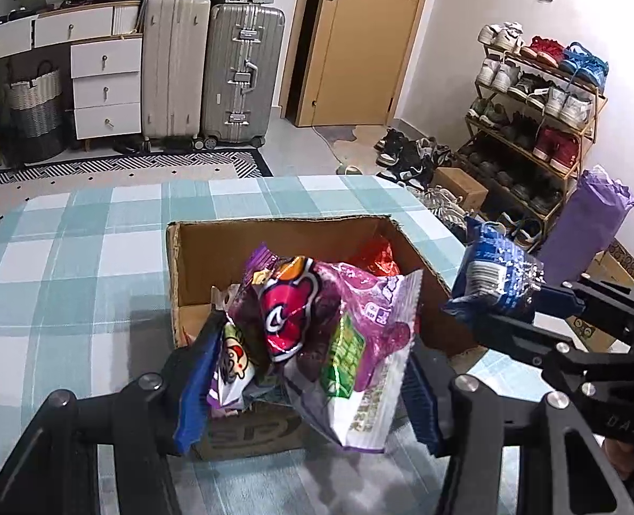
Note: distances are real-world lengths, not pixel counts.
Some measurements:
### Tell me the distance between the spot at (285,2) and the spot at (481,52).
about 61.5 inches

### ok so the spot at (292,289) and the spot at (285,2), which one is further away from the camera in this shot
the spot at (285,2)

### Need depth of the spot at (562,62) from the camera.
about 47.1 inches

